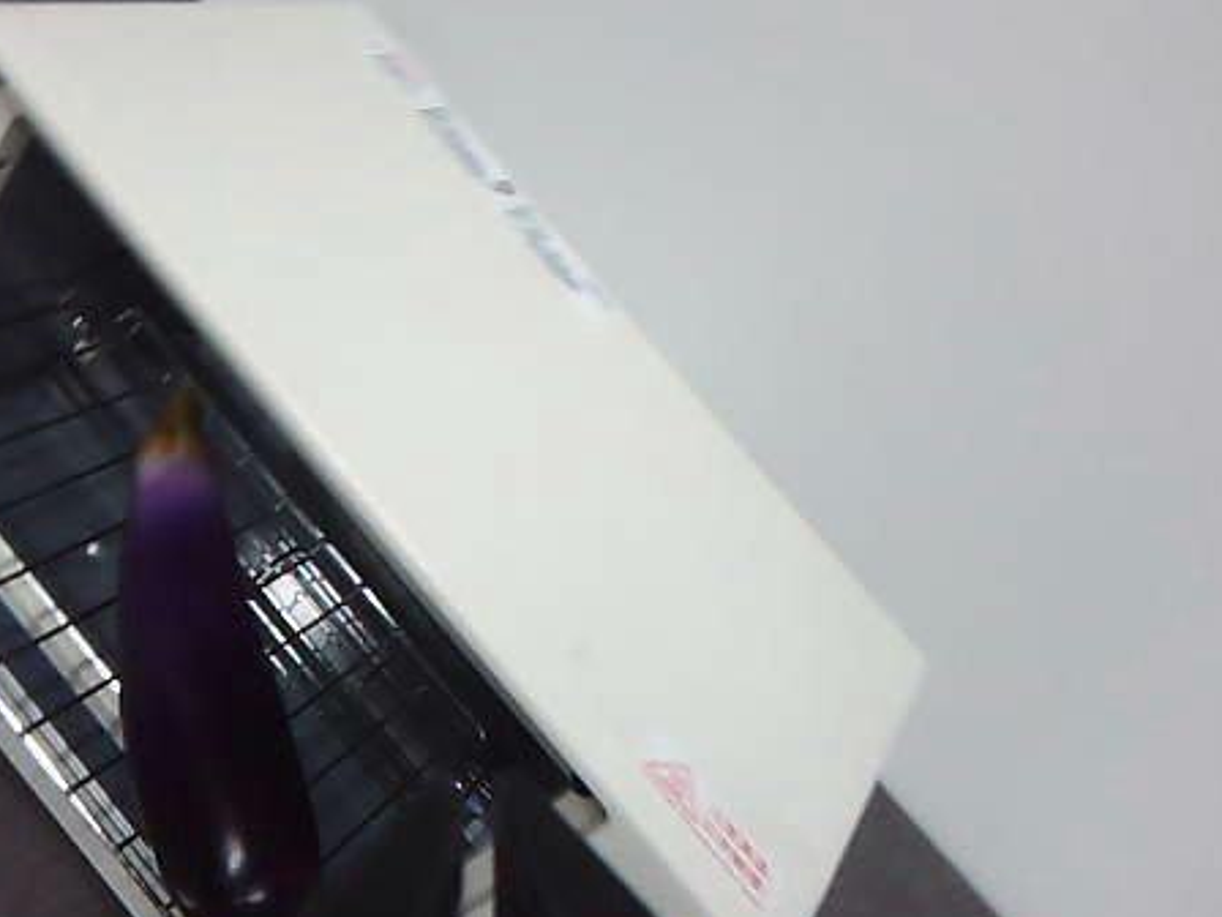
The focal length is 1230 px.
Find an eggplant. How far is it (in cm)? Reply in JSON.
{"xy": [211, 713], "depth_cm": 37.2}
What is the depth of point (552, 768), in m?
0.345
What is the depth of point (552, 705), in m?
0.328
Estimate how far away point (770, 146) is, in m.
0.701
